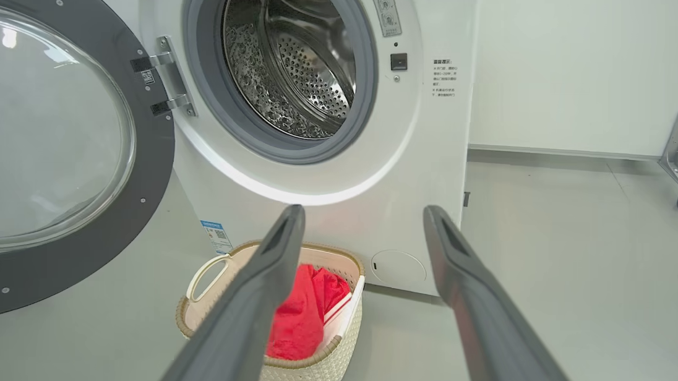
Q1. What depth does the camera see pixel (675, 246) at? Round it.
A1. approximately 24 inches

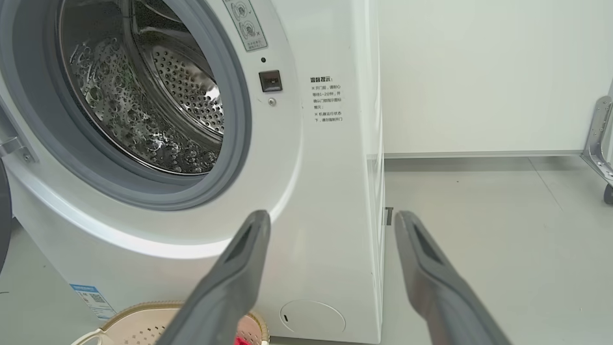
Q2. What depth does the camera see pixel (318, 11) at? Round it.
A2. approximately 10 inches

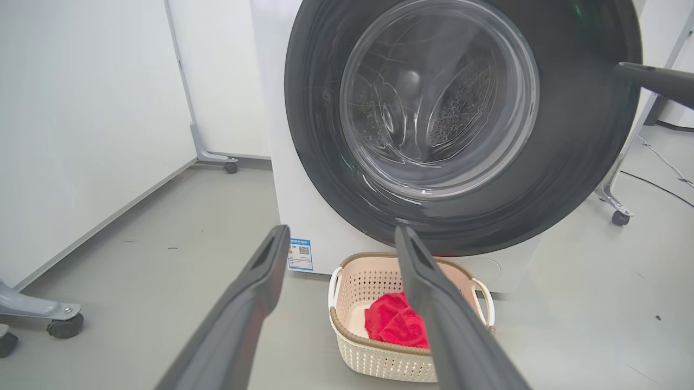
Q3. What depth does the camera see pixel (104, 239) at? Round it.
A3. approximately 33 inches

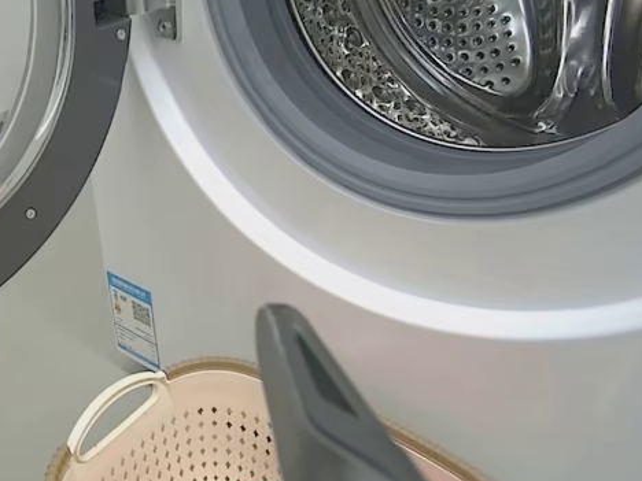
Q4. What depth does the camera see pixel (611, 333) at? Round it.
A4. approximately 17 inches

